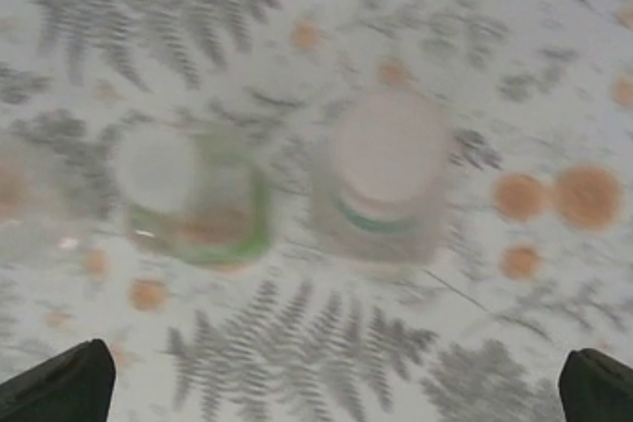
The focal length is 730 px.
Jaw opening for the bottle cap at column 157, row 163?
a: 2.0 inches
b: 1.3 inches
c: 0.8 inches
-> b
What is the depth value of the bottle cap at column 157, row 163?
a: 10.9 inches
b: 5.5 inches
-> a
